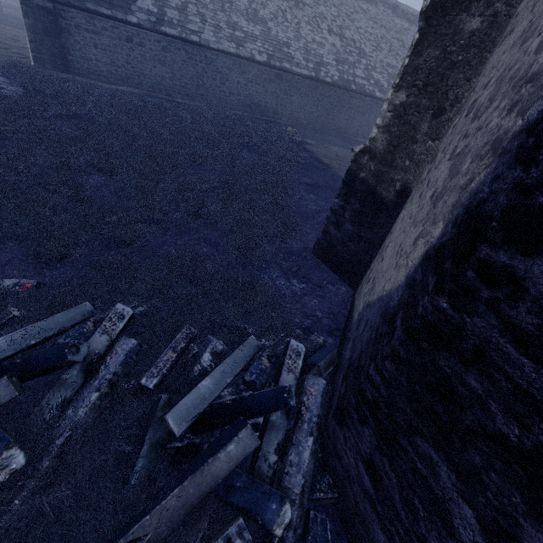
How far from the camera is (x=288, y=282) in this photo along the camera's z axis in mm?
4961

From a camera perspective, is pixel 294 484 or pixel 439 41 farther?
pixel 439 41

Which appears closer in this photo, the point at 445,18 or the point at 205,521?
the point at 205,521

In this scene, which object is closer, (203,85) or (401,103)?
(401,103)

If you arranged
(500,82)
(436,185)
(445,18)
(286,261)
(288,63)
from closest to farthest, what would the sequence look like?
(500,82) → (436,185) → (445,18) → (286,261) → (288,63)

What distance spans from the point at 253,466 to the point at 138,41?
63.6 ft

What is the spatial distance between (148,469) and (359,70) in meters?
24.1

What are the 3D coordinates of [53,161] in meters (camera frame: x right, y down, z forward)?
(-4.70, -2.37, 5.87)

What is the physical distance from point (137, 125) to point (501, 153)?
10203 mm

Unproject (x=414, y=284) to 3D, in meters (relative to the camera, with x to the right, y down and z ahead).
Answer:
(1.04, 0.10, 1.98)

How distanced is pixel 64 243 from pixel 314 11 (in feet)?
75.4

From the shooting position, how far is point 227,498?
205 centimetres

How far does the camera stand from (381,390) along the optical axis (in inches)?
76.8

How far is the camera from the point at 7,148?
5699 millimetres

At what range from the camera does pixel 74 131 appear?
23.3 ft

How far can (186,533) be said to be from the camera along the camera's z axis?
1.99 m

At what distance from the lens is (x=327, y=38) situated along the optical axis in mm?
18312

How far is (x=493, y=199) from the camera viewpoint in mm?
1395

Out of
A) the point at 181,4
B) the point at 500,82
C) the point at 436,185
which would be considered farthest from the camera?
the point at 181,4

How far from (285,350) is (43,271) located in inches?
139

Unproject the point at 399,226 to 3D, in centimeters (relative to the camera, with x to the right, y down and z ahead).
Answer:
(175, -62, 372)

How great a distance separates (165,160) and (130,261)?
167 inches

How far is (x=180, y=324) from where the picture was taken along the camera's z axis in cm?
323
